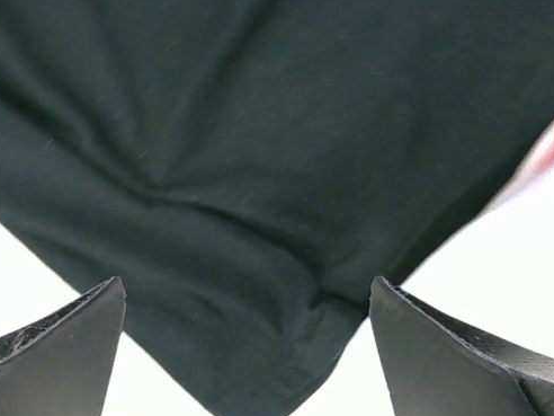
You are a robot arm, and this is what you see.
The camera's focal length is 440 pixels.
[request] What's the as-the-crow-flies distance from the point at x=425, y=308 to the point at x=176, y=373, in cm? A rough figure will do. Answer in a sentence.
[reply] A straight line from the point at x=425, y=308 to the point at x=176, y=373 would be 19 centimeters long.
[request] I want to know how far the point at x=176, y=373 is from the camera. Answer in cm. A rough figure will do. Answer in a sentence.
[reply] The estimated depth of the point at x=176, y=373 from the camera is 26 centimeters.
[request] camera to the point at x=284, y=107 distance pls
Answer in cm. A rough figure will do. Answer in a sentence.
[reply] The photo places the point at x=284, y=107 at a depth of 22 centimeters.
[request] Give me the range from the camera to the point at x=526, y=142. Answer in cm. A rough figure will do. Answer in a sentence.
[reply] The distance between the lens and the point at x=526, y=142 is 23 centimeters.
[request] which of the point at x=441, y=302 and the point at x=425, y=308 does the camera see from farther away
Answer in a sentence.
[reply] Of the point at x=441, y=302 and the point at x=425, y=308, the more distant from the viewpoint is the point at x=441, y=302.
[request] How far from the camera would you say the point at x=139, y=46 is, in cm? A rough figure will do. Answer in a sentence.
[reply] The distance between the camera and the point at x=139, y=46 comes out to 21 centimeters.
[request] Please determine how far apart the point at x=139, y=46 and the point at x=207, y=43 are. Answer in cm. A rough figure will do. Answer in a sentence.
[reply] A string stretched from the point at x=139, y=46 to the point at x=207, y=43 would measure 3 centimeters.
